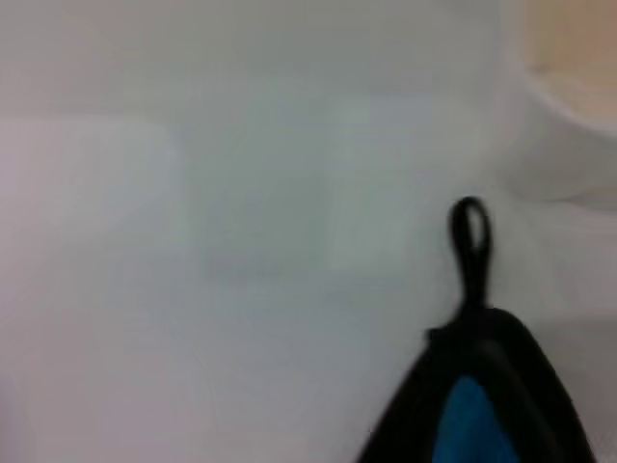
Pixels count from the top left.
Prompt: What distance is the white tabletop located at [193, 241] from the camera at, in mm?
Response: 218

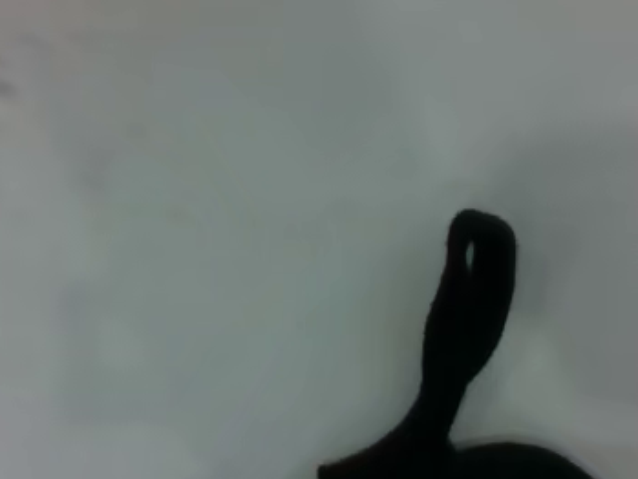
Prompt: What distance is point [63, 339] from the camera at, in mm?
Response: 184

